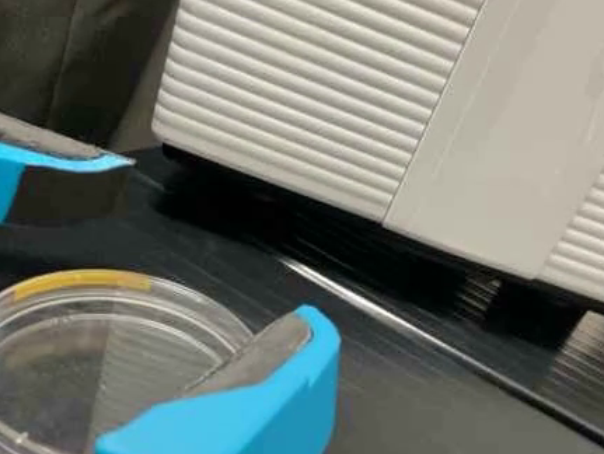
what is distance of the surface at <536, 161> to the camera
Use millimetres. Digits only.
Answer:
274
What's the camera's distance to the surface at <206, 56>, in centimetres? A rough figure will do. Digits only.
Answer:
27
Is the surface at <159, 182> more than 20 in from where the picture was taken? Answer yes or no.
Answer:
no
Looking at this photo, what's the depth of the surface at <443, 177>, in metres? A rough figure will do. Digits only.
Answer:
0.28
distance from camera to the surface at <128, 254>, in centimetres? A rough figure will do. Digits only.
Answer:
25
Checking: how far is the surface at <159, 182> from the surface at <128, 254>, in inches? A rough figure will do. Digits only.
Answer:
3
